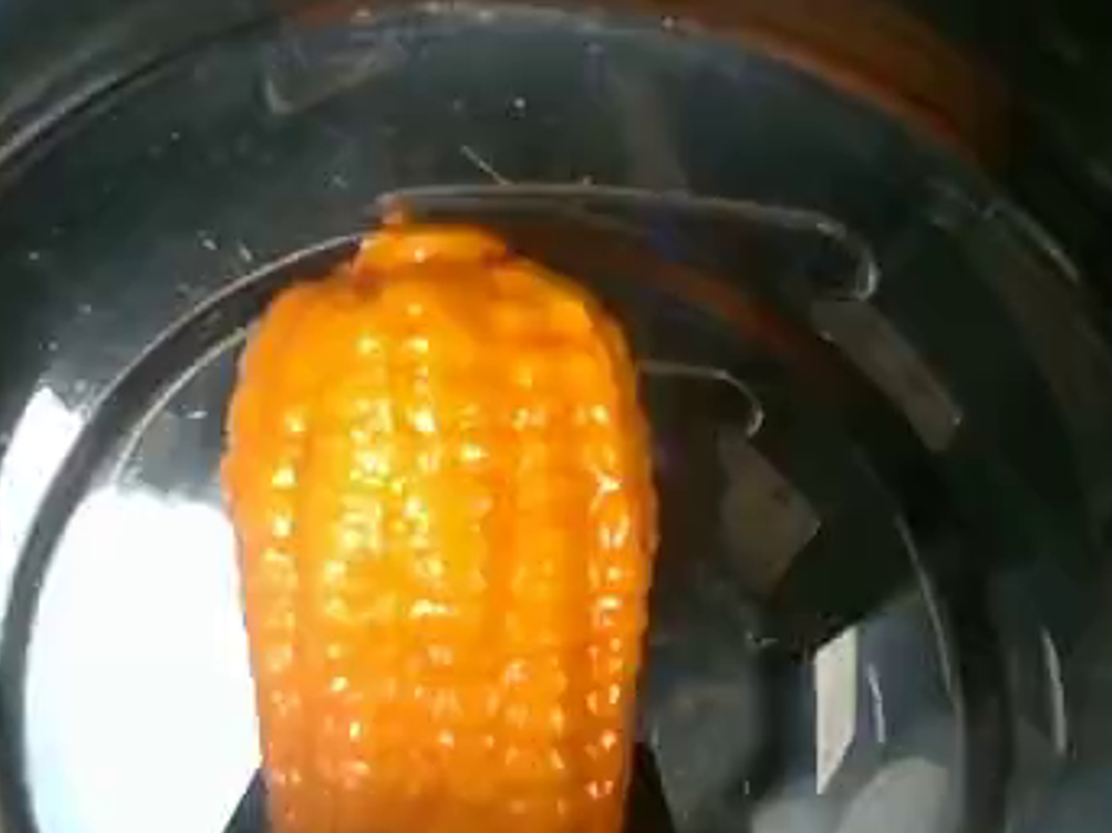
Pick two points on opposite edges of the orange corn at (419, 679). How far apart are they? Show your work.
Physical size ~ 3.5 cm
Opposite edges: (257, 679), (633, 679)
Size in pixels = 633 - 257 = 376 px
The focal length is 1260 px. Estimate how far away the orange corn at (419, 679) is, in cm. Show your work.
Distance = focal length * physical size / size in pixels = 1260 * 3.5 / 376 = 11.7 cm
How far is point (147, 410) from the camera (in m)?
0.18
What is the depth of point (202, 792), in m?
0.18
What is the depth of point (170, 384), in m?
0.18
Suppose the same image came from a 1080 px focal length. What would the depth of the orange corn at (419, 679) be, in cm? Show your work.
Distance = focal length * physical size / size in pixels = 1080 * 3.5 / 376 = 10.1 cm
